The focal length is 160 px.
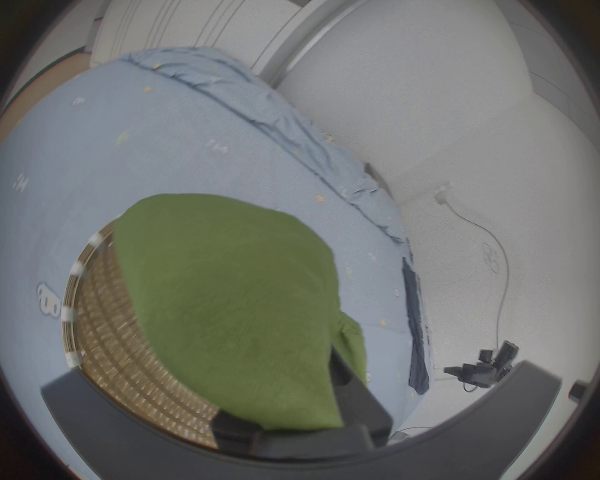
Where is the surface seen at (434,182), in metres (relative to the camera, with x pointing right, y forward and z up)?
(1.259, 1.200, 0.539)

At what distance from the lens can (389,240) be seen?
0.849 m

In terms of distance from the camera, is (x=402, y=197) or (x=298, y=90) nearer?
(x=298, y=90)

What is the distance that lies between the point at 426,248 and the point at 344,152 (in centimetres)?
96.8

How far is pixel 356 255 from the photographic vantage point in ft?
1.678

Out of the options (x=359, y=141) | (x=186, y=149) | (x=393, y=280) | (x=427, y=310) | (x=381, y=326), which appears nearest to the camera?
(x=186, y=149)

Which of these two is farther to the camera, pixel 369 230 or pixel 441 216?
pixel 441 216

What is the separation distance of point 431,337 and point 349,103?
1.889 m

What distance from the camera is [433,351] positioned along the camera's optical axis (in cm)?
72.2

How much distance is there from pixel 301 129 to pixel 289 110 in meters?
0.103

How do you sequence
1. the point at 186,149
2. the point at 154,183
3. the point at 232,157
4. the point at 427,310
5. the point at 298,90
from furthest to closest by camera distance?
1. the point at 298,90
2. the point at 427,310
3. the point at 232,157
4. the point at 186,149
5. the point at 154,183

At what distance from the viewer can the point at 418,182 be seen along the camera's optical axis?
1352 mm

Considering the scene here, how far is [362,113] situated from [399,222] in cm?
103.6

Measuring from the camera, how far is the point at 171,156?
230mm

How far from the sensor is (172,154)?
232mm

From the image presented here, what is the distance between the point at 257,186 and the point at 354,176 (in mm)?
524

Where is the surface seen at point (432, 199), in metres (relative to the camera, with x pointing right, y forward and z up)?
(1.154, 1.142, 0.355)

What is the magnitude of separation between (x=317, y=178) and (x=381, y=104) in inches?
49.79

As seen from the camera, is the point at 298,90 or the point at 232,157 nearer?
the point at 232,157

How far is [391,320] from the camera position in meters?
0.515

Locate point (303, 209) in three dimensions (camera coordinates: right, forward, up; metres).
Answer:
(0.009, 0.421, 0.082)

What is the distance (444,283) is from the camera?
0.856 metres

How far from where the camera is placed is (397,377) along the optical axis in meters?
0.410
